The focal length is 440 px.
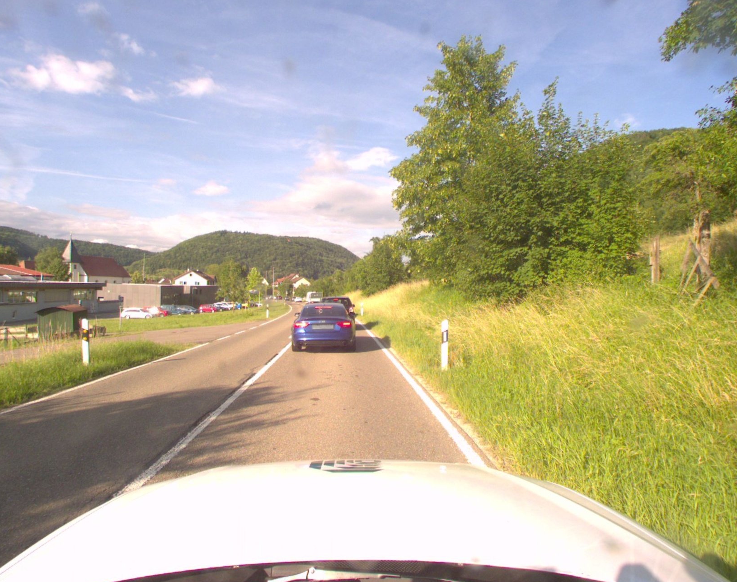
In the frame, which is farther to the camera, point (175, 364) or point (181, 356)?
point (181, 356)

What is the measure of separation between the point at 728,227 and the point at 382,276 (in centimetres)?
4196

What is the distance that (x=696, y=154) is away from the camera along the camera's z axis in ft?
18.7

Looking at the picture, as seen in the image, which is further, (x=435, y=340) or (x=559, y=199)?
(x=559, y=199)

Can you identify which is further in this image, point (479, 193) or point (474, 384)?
point (479, 193)

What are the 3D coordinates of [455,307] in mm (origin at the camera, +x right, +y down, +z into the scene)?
(3702, 724, 19321)

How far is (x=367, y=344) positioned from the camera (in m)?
14.3

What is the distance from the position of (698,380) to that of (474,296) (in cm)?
1583

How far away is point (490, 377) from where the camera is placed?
7372 millimetres

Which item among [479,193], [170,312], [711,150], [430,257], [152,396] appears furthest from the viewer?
[170,312]

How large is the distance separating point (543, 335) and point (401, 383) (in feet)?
8.64

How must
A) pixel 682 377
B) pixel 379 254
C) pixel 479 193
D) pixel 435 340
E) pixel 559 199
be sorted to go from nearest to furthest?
1. pixel 682 377
2. pixel 435 340
3. pixel 559 199
4. pixel 479 193
5. pixel 379 254

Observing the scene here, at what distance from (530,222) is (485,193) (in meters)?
2.81

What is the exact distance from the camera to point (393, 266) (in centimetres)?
5663

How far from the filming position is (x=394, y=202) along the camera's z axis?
2533 centimetres

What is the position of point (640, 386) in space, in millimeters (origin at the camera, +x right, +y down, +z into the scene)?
(3110, 1080, 5268)

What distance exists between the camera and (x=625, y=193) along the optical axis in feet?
49.3

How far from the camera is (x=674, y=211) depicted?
30.8 meters

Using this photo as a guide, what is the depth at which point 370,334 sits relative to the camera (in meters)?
18.1

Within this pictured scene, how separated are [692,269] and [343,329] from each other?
772cm

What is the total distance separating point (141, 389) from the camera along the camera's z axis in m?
7.09

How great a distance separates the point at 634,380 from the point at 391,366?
5023mm

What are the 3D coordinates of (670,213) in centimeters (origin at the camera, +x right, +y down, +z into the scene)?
(2014, -511, 3091)
